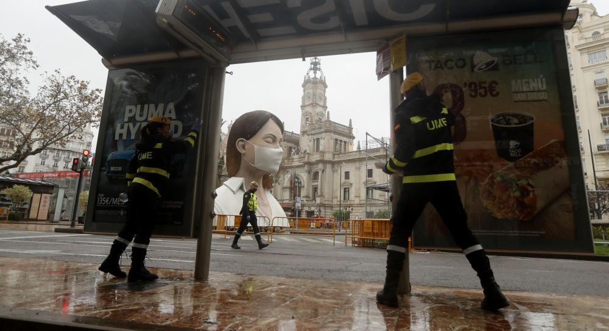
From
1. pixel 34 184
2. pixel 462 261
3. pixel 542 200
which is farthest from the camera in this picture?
pixel 34 184

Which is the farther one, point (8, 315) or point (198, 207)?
point (198, 207)

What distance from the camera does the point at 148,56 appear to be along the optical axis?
14.9ft

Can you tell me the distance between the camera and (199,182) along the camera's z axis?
4.19 m

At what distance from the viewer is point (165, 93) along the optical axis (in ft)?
14.6

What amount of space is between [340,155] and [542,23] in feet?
194

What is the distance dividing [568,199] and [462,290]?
1.33m

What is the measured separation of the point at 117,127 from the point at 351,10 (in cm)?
331

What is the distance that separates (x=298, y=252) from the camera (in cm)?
951

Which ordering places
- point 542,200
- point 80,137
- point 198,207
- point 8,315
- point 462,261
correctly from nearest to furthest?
1. point 8,315
2. point 542,200
3. point 198,207
4. point 462,261
5. point 80,137

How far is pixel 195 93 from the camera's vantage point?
4.32 m

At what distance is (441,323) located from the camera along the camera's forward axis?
2.27 metres

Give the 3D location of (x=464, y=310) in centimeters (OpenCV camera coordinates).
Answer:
(120, 109, 266)

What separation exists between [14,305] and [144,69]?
3100 millimetres

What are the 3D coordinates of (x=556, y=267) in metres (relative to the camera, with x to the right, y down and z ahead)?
(5.38, 2.17, 7.53)

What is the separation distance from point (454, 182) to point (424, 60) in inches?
57.3

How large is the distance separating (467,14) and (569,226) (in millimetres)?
2233

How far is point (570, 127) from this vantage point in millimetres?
3344

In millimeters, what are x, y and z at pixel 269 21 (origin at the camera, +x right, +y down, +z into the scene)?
(-377, -1554, 3805)

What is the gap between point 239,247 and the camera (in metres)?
9.91

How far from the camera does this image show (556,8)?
3.29 meters

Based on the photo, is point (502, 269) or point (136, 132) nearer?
point (136, 132)

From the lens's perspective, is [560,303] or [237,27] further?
[237,27]
